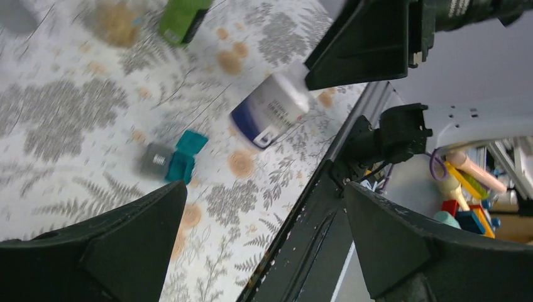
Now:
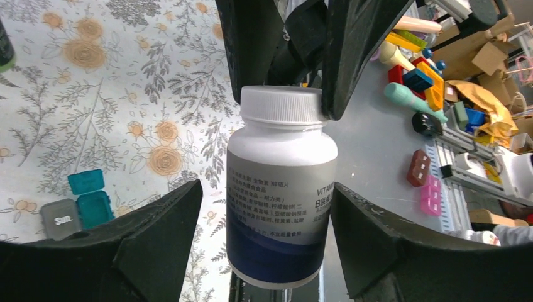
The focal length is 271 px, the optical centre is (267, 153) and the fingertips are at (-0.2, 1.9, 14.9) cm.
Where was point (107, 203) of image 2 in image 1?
[189, 169]
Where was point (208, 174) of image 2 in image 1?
[266, 194]
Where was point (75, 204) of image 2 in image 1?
[171, 154]
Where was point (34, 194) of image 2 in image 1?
[148, 132]
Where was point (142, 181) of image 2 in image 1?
[218, 169]
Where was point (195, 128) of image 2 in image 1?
[273, 154]
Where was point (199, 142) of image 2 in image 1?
[271, 166]
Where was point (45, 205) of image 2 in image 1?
[152, 143]
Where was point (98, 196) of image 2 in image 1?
[184, 160]
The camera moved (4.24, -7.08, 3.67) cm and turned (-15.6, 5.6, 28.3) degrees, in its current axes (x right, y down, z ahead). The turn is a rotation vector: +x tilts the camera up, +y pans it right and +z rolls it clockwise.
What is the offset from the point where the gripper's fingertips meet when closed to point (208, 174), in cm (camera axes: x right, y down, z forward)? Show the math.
Same point in image 1: (266, 194)
Lens distortion: small
Corrected for the turn = (266, 194) rotated by (15.6, -5.6, -28.3) degrees = (242, 125)
Shift in y = 125 - 174 = -49 px
Pixels from centre = 125 - 153 = -28 px
Depth = (focal length * move down - pixels from centre * move ahead) / shift = (271 * (-7.08) - (-28) * 3.67) / (-49) = (-1918.68 - (-102.76)) / (-49) = -1815.92 / (-49) = 37.1 cm
Right of the camera = (x - centre x) * depth / focal length = (208 - 267) * 37.1 / 271 = -8.1 cm
Down from the camera = (y - centre y) * depth / focal length = (174 - 153) * 37.1 / 271 = 2.9 cm
Offset = (right, down, depth) - fingertips = (-8.1, 2.9, 37.1) - (-0.2, 1.9, 14.9) = (-7.9, 1.0, 22.2) cm
If I closed now, would that point be between the fingertips? no
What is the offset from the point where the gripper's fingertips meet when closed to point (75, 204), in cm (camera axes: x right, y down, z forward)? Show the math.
Same point in image 1: (171, 154)
Lens distortion: small
Corrected for the turn = (171, 154) rotated by (15.6, -5.6, -28.3) degrees = (134, 136)
Shift in y = 136 - 204 = -68 px
Pixels from centre = 136 - 153 = -17 px
Depth = (focal length * move down - pixels from centre * move ahead) / shift = (271 * (-7.08) - (-17) * 3.67) / (-68) = (-1918.68 - (-62.39)) / (-68) = -1856.29 / (-68) = 27.3 cm
Right of the camera ≈ -19.6 cm
Down from the camera ≈ 5.2 cm
Offset = (right, down, depth) - fingertips = (-19.6, 5.2, 27.3) - (-0.2, 1.9, 14.9) = (-19.4, 3.3, 12.4) cm
If I closed now, would that point be between the fingertips? no
